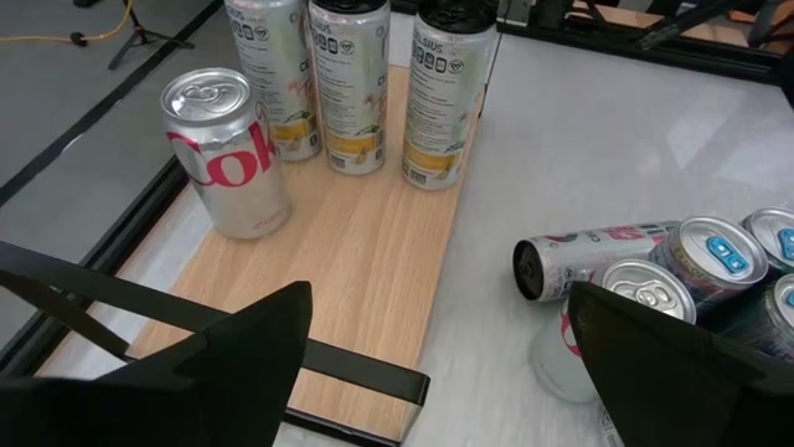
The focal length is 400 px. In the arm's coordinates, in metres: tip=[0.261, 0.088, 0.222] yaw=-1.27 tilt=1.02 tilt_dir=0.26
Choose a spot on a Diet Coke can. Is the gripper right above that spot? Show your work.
Diet Coke can: at (638, 279)
Spot straight below the gripper: (400, 434)
Offset right in the image ≈ 0.144 m
Offset up in the image ≈ 0.075 m
Image right, in the arm's axes = (cos(yaw), sin(yaw)) = (cos(-1.27), sin(-1.27)) = (0.296, -0.955)
Image up, in the arm's axes = (-sin(yaw), cos(yaw)) = (0.955, 0.296)
Move = offset right * image right + offset up * image up = 0.144 * (0.296, -0.955) + 0.075 * (0.955, 0.296) = (0.114, -0.115) m
Target = tip + move = (0.261, 0.088) + (0.114, -0.115) = (0.375, -0.027) m
Length of the move = sqrt(0.114^2 + (-0.115)^2) = 0.162 m
Lined up (within 0.02 m)? 0.162 >= 0.02, so no
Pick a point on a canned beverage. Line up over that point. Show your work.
Canned beverage: at (216, 123)
Spot straight below the gripper: (400, 434)
Offset right in the image ≈ -0.119 m
Offset up in the image ≈ 0.149 m
Image right, in the arm's axes = (cos(yaw), sin(yaw)) = (cos(-1.27), sin(-1.27)) = (0.296, -0.955)
Image up, in the arm's axes = (-sin(yaw), cos(yaw)) = (0.955, 0.296)
Move = offset right * image right + offset up * image up = -0.119 * (0.296, -0.955) + 0.149 * (0.955, 0.296) = (0.107, 0.158) m
Target = tip + move = (0.261, 0.088) + (0.107, 0.158) = (0.368, 0.246) m
Length of the move = sqrt(0.107^2 + 0.158^2) = 0.191 m
Lined up to begin with (within 0.02 m)? 0.191 >= 0.02, so no
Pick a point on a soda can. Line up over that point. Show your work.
Soda can: at (453, 22)
Spot straight below the gripper: (400, 434)
Offset right in the image ≈ 0.026 m
Offset up in the image ≈ 0.213 m
Image right, in the arm's axes = (cos(yaw), sin(yaw)) = (cos(-1.27), sin(-1.27)) = (0.296, -0.955)
Image up, in the arm's axes = (-sin(yaw), cos(yaw)) = (0.955, 0.296)
Move = offset right * image right + offset up * image up = 0.026 * (0.296, -0.955) + 0.213 * (0.955, 0.296) = (0.211, 0.038) m
Target = tip + move = (0.261, 0.088) + (0.211, 0.038) = (0.472, 0.126) m
Length of the move = sqrt(0.211^2 + 0.038^2) = 0.214 m
Lined up to begin with (within 0.02 m)? 0.214 >= 0.02, so no
